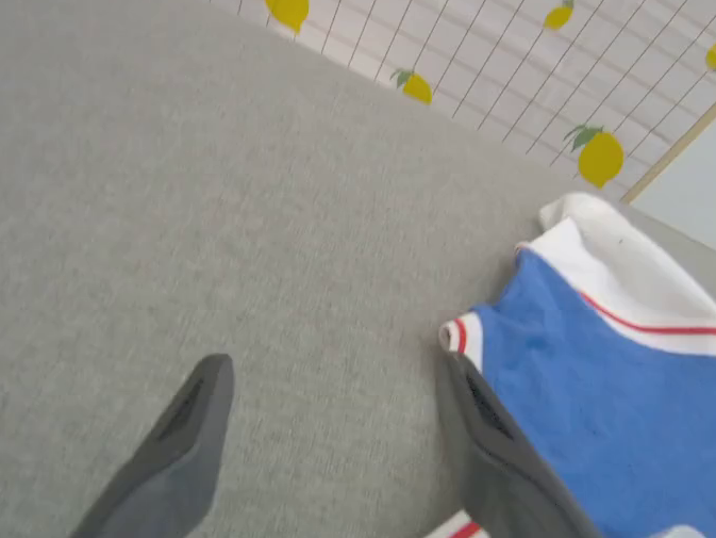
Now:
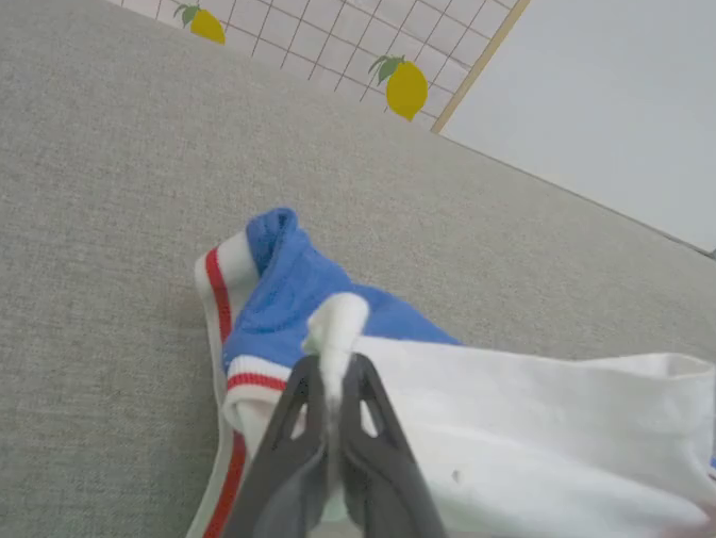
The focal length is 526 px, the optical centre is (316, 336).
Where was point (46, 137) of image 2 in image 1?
[319, 181]
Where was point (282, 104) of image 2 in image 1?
[493, 170]
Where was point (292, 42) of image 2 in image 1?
[492, 106]
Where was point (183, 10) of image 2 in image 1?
[399, 73]
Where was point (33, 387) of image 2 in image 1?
[303, 356]
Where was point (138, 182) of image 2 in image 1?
[380, 222]
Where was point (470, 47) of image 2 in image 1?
[676, 123]
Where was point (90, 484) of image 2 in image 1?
[334, 431]
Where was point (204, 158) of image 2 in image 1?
[429, 209]
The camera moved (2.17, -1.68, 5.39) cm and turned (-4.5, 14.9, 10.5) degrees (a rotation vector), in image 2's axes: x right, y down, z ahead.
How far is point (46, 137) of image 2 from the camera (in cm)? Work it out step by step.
In image 1: (319, 181)
Lens distortion: small
Without the rotation = (319, 181) rotated by (4.5, -14.9, -10.5) degrees = (143, 143)
Shift in x = 143 - 46 = 97 px
Pixels from centre = 143 - 316 = -173 px
Depth = (focal length * move right - pixels from centre * move ahead) / shift = (526 * 2.17 - (-173) * 5.39) / 97 = (1141.42 - (-932.47)) / 97 = 2073.89 / 97 = 21.4 cm
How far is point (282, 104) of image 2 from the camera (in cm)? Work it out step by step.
In image 1: (493, 170)
Lens distortion: small
Without the rotation = (493, 170) rotated by (4.5, -14.9, -10.5) degrees = (318, 115)
Shift in x = 318 - 282 = 36 px
Pixels from centre = 318 - 316 = 2 px
Depth = (focal length * move right - pixels from centre * move ahead) / shift = (526 * 2.17 - 2 * 5.39) / 36 = (1141.42 - 10.78) / 36 = 1130.64 / 36 = 31.4 cm
